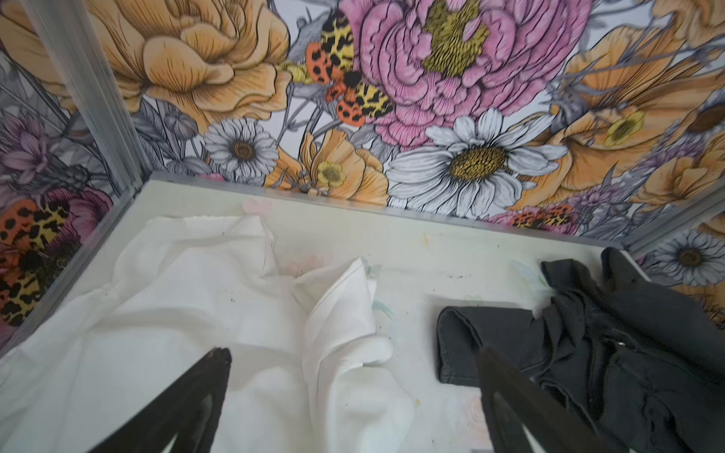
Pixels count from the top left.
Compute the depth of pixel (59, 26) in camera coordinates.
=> 30.7 cm
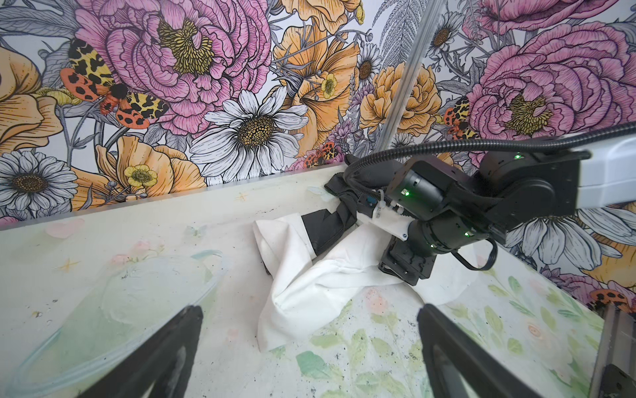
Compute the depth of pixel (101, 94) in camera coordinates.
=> 41.1 cm
